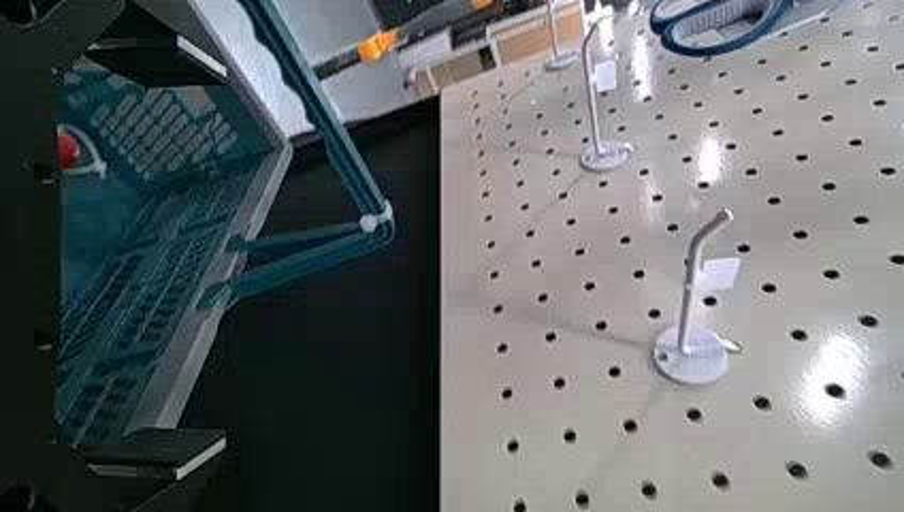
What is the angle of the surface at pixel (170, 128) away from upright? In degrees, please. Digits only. 8
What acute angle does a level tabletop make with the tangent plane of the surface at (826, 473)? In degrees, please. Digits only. 0
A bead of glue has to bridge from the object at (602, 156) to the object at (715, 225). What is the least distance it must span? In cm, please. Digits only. 15.7
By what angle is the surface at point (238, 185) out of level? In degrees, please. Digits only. 3
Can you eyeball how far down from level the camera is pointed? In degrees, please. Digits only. 43
